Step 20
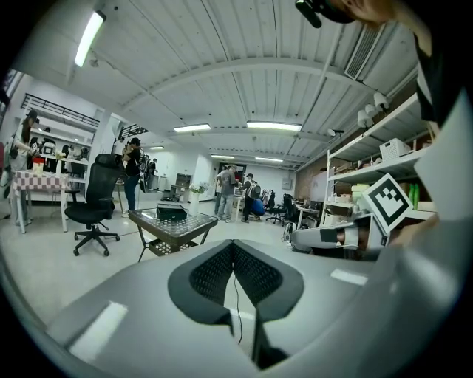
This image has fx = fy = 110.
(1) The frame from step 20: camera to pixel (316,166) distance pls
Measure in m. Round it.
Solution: 3.5 m
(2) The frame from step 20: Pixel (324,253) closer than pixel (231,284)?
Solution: yes
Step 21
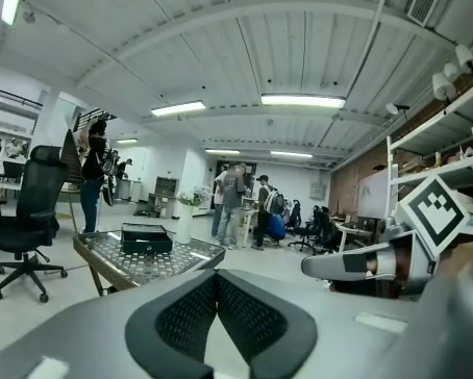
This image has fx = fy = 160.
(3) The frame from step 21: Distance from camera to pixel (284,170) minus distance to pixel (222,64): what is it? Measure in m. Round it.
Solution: 3.2 m
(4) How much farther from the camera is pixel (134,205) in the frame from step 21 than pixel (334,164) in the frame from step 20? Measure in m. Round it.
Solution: 2.2 m
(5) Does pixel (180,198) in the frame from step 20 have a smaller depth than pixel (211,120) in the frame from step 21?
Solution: no
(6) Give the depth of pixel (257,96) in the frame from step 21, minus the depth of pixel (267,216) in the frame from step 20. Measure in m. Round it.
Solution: -2.0 m
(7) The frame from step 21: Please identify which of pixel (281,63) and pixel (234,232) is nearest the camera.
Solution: pixel (281,63)
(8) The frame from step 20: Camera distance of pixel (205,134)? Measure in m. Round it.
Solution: 3.5 m
